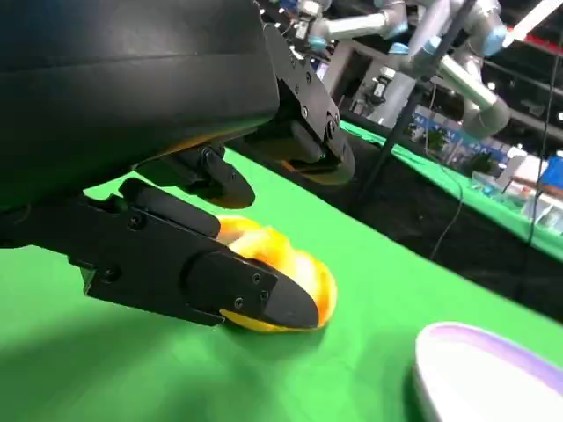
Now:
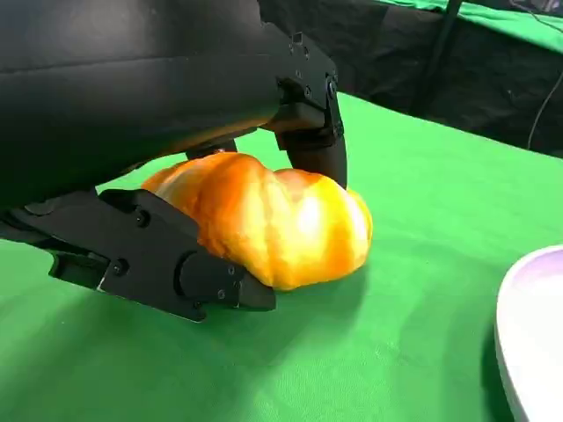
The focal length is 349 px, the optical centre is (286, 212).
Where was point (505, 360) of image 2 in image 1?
[421, 375]
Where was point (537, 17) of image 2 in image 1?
[443, 168]
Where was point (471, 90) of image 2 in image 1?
[394, 210]
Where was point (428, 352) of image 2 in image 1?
[371, 376]
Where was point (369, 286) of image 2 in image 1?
[332, 330]
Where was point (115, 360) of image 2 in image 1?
[169, 343]
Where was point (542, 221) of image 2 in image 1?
[440, 311]
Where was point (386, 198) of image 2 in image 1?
[339, 275]
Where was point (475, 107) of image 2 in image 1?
[395, 224]
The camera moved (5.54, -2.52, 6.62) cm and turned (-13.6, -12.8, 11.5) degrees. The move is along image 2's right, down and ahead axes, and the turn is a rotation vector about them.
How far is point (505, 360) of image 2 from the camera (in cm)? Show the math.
Same point in image 1: (421, 375)
Lens distortion: small
Corrected for the turn = (421, 375) rotated by (13.6, 12.8, -11.5) degrees = (531, 258)
Parallax in y = 258 − 360 = -102 px
Pixels from centre = 258 − 212 = 46 px
Depth = (focal length × move down − pixels from centre × move ahead) ÷ parallax = (349 × (-2.52) − 46 × 6.62) ÷ (-102) = (-879.48 − 304.52) ÷ (-102) = -1184 ÷ (-102) = 11.6 cm
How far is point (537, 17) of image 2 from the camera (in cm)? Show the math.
Same point in image 1: (443, 168)
Lens distortion: small
Corrected for the turn = (443, 168) rotated by (13.6, 12.8, -11.5) degrees = (542, 19)
Parallax in x = 542 − 537 = 5 px, too small to triangulate
Depth ≈ 78.2 cm
